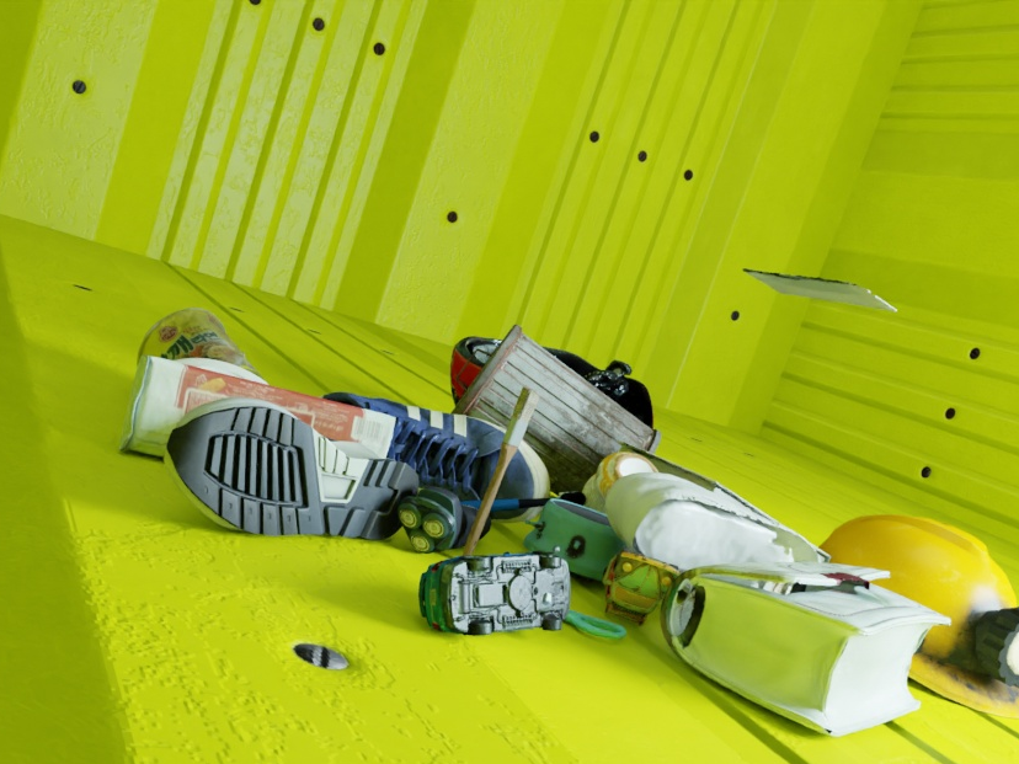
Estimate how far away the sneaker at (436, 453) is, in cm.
102.6
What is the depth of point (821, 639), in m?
0.778
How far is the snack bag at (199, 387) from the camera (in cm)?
93.0
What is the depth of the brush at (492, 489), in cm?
87.7
